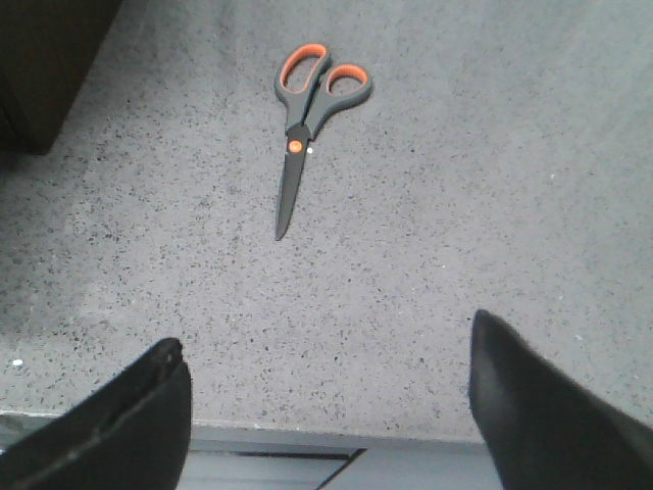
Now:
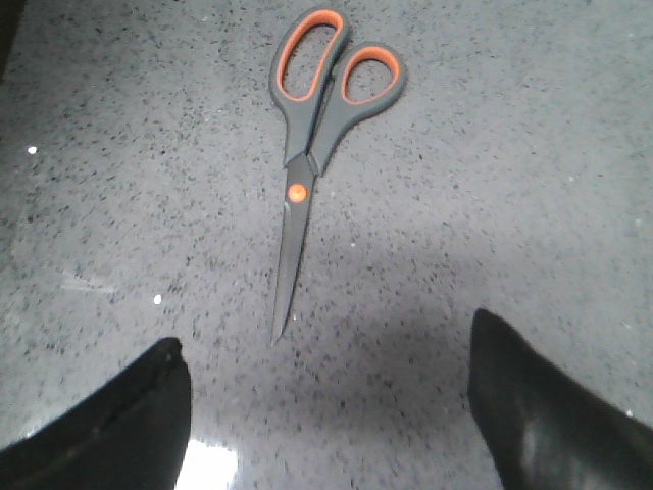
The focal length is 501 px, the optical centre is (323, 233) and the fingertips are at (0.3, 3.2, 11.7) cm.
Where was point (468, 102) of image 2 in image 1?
[418, 102]
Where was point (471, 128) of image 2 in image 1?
[422, 117]
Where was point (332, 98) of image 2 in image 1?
[319, 93]
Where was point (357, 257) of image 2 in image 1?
[341, 191]
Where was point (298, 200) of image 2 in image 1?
[296, 151]
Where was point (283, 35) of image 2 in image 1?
[283, 59]
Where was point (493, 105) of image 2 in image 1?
[436, 105]
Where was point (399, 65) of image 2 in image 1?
[367, 76]
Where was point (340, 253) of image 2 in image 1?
[328, 188]
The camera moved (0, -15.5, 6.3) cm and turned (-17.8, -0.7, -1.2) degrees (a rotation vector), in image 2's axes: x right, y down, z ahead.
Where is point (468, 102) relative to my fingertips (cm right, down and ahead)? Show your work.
In image 1: (418, 102)
Lens distortion: small
Without the rotation = (418, 102) rotated by (17.8, 0.7, 1.2) degrees = (444, -84)
Parallax in y = -84 - 102 = -186 px
Pixels from centre = -84 - 233 = -317 px
Depth = (focal length * move down - pixels from centre * move ahead) / parallax = (501 * (-15.5) - (-317) * 6.3) / (-186) = (-7765.5 - (-1997.1)) / (-186) = -5768.4 / (-186) = 31.0 cm
Right of the camera = (x - centre x) * depth / focal length = (468 - 323) * 31.0 / 501 = 9.0 cm
Down from the camera = (y - centre y) * depth / focal length = (102 - 233) * 31.0 / 501 = -8.1 cm
From the fingertips = (right, down, depth) - fingertips = (9.0, -8.1, 31.0) - (0.3, 3.2, 11.7) = (8.7, -11.3, 19.3) cm
Between the fingers? no
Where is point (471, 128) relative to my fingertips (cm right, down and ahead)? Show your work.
In image 1: (422, 117)
Lens distortion: small
Without the rotation = (422, 117) rotated by (17.8, 0.7, 1.2) degrees = (447, -64)
Parallax in y = -64 - 128 = -192 px
Pixels from centre = -64 - 233 = -297 px
Depth = (focal length * move down - pixels from centre * move ahead) / parallax = (501 * (-15.5) - (-297) * 6.3) / (-192) = (-7765.5 - (-1871.1)) / (-192) = -5894.4 / (-192) = 30.7 cm
Right of the camera = (x - centre x) * depth / focal length = (471 - 323) * 30.7 / 501 = 9.1 cm
Down from the camera = (y - centre y) * depth / focal length = (128 - 233) * 30.7 / 501 = -6.4 cm
From the fingertips = (right, down, depth) - fingertips = (9.1, -6.4, 30.7) - (0.3, 3.2, 11.7) = (8.8, -9.6, 19.0) cm
Between the fingers? no
